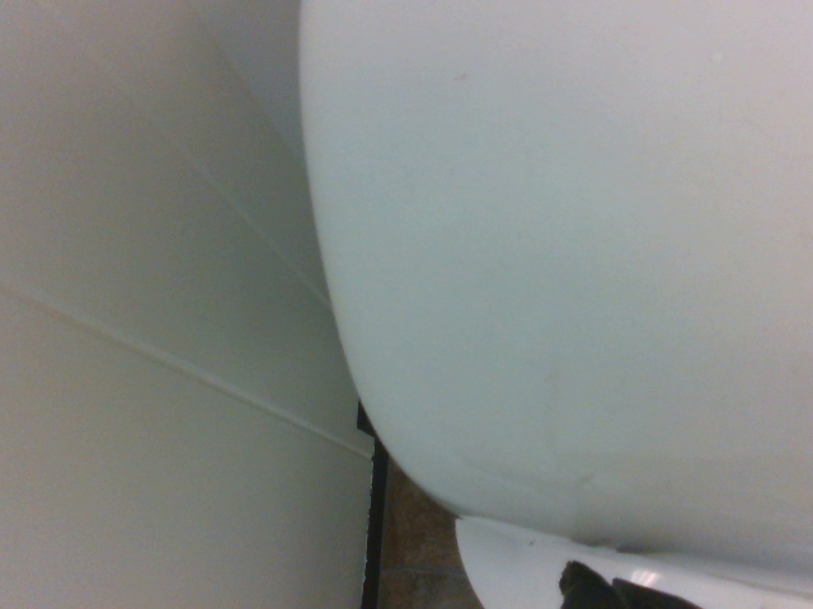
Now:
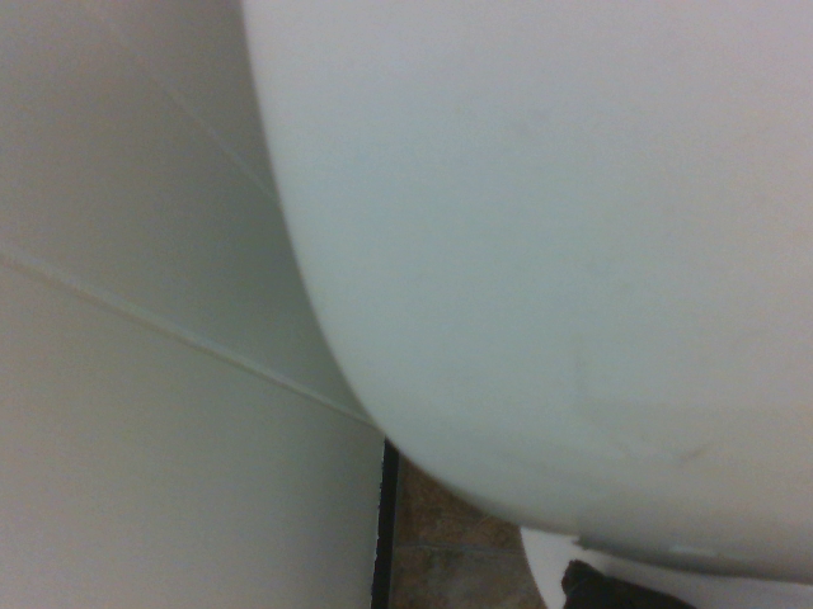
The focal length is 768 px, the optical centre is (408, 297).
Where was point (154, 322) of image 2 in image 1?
[179, 366]
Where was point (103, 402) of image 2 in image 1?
[138, 437]
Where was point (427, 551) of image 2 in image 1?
[412, 574]
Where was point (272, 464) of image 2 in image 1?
[274, 492]
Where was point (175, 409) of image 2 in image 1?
[195, 442]
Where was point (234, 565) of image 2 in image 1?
[241, 583]
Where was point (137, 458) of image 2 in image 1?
[164, 486]
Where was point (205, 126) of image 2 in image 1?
[222, 191]
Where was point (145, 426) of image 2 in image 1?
[170, 458]
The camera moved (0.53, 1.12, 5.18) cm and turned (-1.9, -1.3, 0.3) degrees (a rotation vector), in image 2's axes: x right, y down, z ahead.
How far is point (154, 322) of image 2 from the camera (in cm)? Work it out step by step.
In image 1: (179, 366)
Lens distortion: small
With the camera's turn undone = (179, 366) rotated by (1.9, 1.3, -0.3) degrees = (199, 341)
Shift in x = 199 − 154 = 45 px
Pixels from centre = 199 − 408 = -209 px
Depth = (focal length × move right − pixels from centre × move ahead) / shift = (768 × 0.53 − (-209) × 5.18) / 45 = (407.04 − (-1082.62)) / 45 = 1489.66 / 45 = 33.1 cm
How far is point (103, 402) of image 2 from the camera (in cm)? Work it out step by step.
In image 1: (138, 437)
Lens distortion: small
With the camera's turn undone = (138, 437) rotated by (1.9, 1.3, -0.3) degrees = (160, 411)
Shift in x = 160 − 103 = 57 px
Pixels from centre = 160 − 408 = -248 px
Depth = (focal length × move right − pixels from centre × move ahead) / shift = (768 × 0.53 − (-248) × 5.18) / 57 = (407.04 − (-1284.64)) / 57 = 1691.68 / 57 = 29.7 cm
